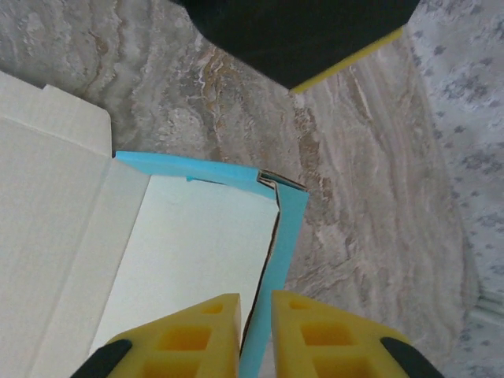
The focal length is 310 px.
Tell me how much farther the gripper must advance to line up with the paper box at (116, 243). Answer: The paper box at (116, 243): 0.09 m.
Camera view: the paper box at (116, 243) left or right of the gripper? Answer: Pretty sure it's left.
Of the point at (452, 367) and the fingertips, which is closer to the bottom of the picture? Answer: The point at (452, 367) is nearer the bottom of the picture than the fingertips.
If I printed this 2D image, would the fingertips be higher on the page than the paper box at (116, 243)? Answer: No.
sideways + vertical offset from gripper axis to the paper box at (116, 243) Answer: You'd move 0.09 m left and 0.04 m down.
